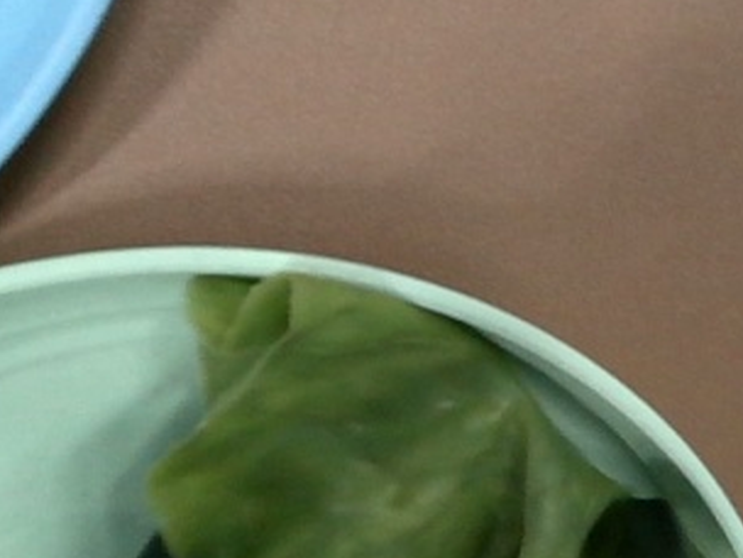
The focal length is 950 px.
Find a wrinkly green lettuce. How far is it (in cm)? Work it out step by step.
Pixel: (375, 490)
Edge pixels: (160, 522), (592, 522)
Size in the image = 592 - 160 = 432 px
Actual size ≈ 6.0 cm
Depth = focal length · actual size / size in the image = 950 · 6.0 / 432 = 13.2 cm
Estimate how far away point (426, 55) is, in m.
0.147
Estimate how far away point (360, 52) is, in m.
0.145
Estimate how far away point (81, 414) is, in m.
0.142
